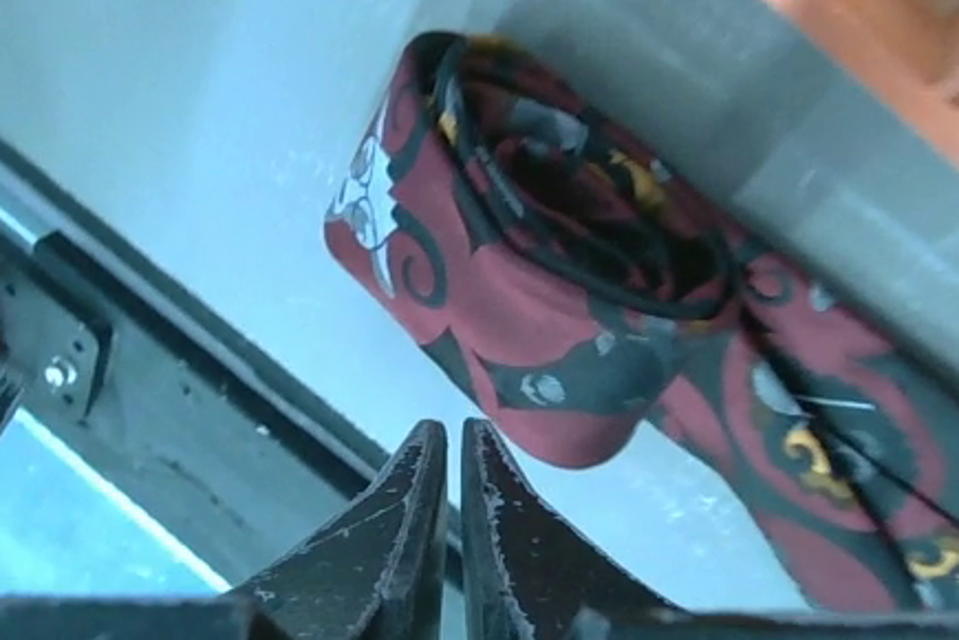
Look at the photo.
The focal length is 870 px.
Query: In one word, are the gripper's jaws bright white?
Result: Dark
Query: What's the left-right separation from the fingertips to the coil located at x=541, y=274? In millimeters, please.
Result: 17 right
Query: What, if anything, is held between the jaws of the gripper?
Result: Nothing is held.
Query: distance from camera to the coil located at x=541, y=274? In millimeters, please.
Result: 170
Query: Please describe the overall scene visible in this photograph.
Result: A patterned necktie-like strip of fabric in red and dark tones lies partly rolled up on a pale, smooth surface. Two dark, worn, pointed gripper jaws extend from the bottom edge, and a dark rail with a bolt runs along the left side. An orange object is partly visible in the upper right corner.
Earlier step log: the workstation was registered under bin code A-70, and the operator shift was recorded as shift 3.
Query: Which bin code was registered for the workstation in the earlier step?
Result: Bin code A-70
